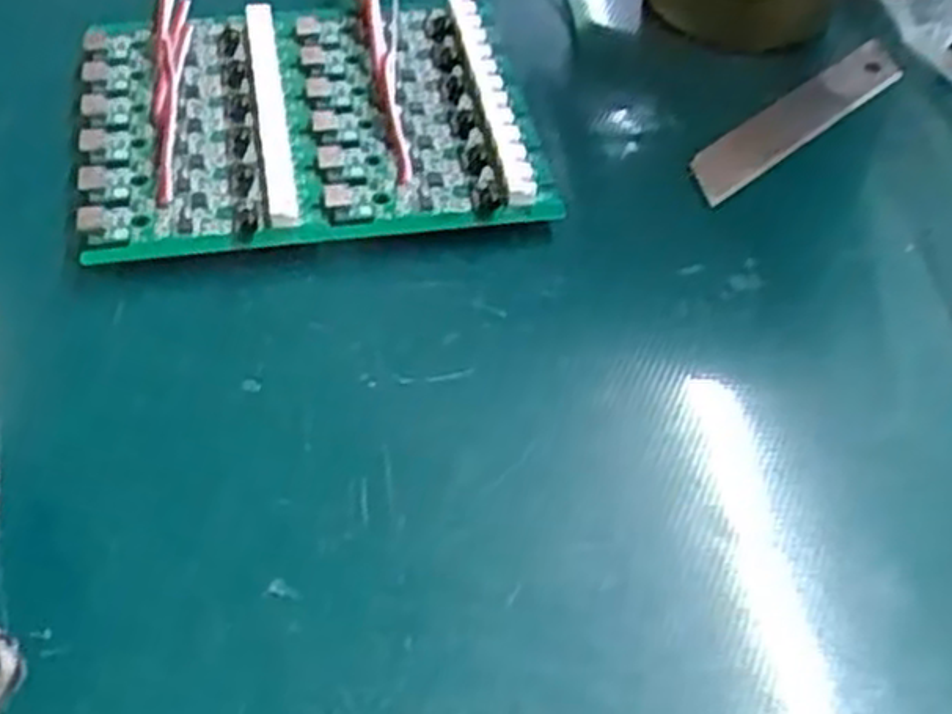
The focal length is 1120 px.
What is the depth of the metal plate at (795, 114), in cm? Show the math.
Edges: (697, 186), (888, 52)
Real size ~ 6.9 cm
Apparent size = sqrt((888 - 697)**2 + (186 - 52)**2) = 233 px
Distance from the camera = focal length * real size / apparent size = 1120 * 6.9 / 233 = 33.2 cm
